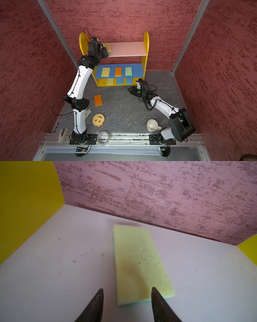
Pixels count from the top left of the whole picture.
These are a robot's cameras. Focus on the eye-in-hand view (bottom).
The pale yellow sponge at pixel (140, 264) lies ahead of the gripper tips, along the gripper axis, by 0.039 m.
Compared with the fingertips, the pale yellow sponge at pixel (140, 264) sits off to the side by 0.018 m right.
